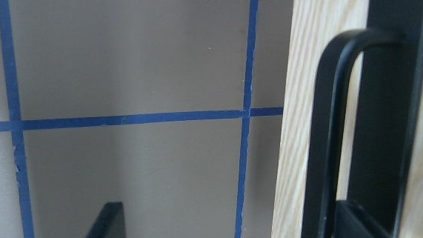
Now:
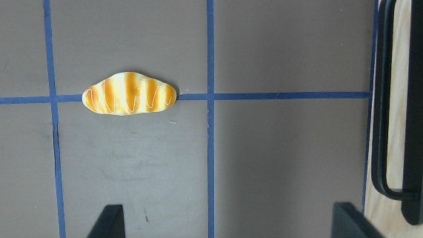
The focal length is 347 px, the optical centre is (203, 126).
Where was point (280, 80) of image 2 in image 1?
[126, 98]
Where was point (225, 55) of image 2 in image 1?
[35, 61]
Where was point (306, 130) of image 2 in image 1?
[165, 164]
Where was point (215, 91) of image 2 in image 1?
[23, 117]
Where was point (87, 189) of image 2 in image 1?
out of view
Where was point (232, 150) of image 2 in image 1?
[59, 200]
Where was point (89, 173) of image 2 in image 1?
out of view
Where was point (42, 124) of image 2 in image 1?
out of view
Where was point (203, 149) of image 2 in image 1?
[12, 204]
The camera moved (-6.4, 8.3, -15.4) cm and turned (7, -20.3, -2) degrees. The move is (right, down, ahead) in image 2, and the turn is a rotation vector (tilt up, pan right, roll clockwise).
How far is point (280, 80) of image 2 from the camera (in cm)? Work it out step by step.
Same point in image 1: (126, 98)
Lens distortion: small
Without the rotation = (126, 98) rotated by (-7, 20.3, 2) degrees = (251, 141)
Parallax in y = 141 - 80 = 61 px
Pixels from centre = 141 - 126 = 15 px
Depth = (focal length · move down - pixels from centre · move ahead) / parallax = (347 · 8.3 - 15 · (-15.4)) / 61 = (2880.1 - (-231)) / 61 = 3111.1 / 61 = 51.0 cm
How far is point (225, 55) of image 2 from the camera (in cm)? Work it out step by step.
Same point in image 1: (35, 61)
Lens distortion: small
Without the rotation = (35, 61) rotated by (-7, 20.3, 2) degrees = (172, 105)
Parallax in x = 172 - 225 = -53 px
Pixels from centre = 172 - 203 = -31 px
Depth = (focal length · move right - pixels from centre · move ahead) / parallax = (347 · (-6.4) - (-31) · (-15.4)) / (-53) = (-2220.8 - 477.4) / (-53) = -2698.2 / (-53) = 50.9 cm
